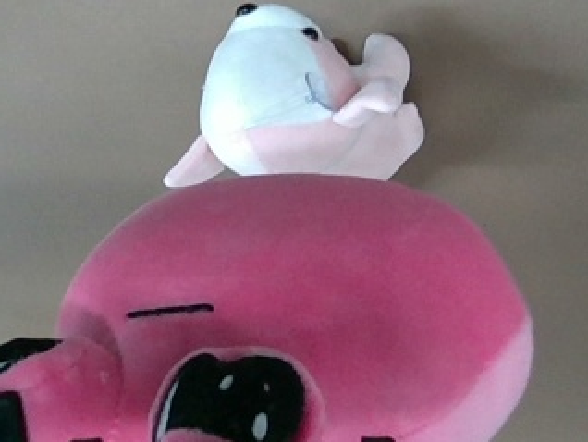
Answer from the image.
what depth is the point at (269, 141) at
Answer:
0.427 m
Estimate the camera's range to the point at (256, 261).
Answer:
0.207 m
Camera distance of the point at (209, 204)?
Answer:
0.226 m
I'd like the distance from the camera to the point at (476, 285).
Answer:
0.210 m
Determine whether the point at (437, 296) is positioned at a distance of less than 0.084 m from the camera. True or false?
Answer:
false
I want to know how far the point at (490, 10) is from the camera.
Answer:
0.502 m
So is the point at (156, 424) further from the camera than 0.28 m, would you say? True or false?
Answer:
false
